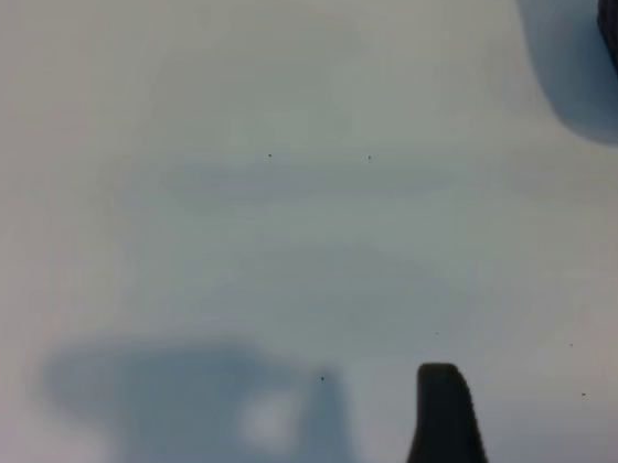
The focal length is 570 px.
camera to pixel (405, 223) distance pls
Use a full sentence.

The distance from the camera to pixel (405, 223) is 33.8 cm.

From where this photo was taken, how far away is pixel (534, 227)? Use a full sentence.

Pixel (534, 227) lies at roughly 33.6 cm from the camera.

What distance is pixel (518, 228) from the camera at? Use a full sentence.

Pixel (518, 228) sits 33.6 cm from the camera.

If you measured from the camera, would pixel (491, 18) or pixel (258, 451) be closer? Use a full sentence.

Of pixel (258, 451) and pixel (491, 18), the one nearer the lens is pixel (258, 451).

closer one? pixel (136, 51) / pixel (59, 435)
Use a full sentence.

Pixel (136, 51) and pixel (59, 435) differ in depth, and the closer of them is pixel (59, 435).

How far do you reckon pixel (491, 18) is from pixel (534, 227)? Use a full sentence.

The distance from pixel (491, 18) to pixel (534, 227) is 17.8 cm.

